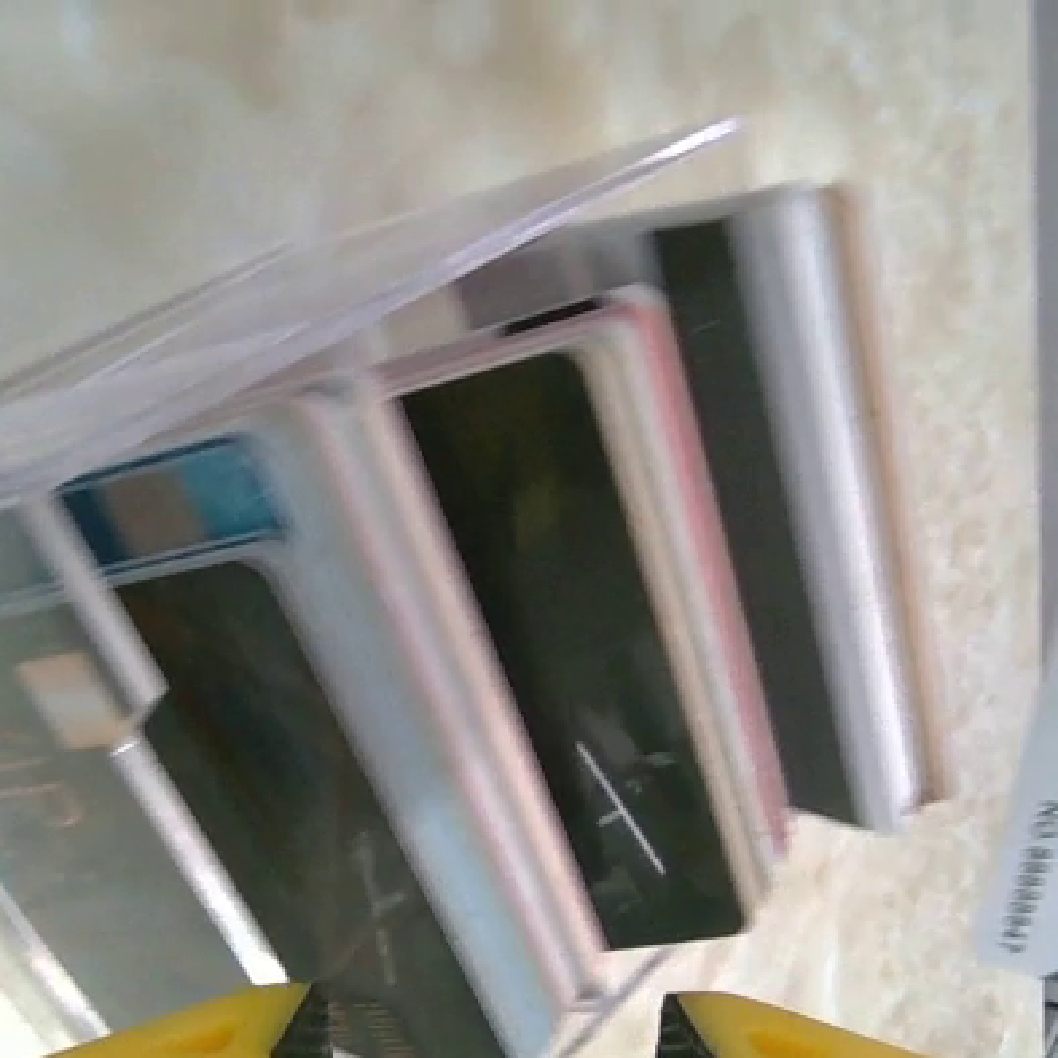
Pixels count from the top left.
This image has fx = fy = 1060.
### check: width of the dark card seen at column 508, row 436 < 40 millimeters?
yes

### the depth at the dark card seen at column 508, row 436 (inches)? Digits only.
4.4

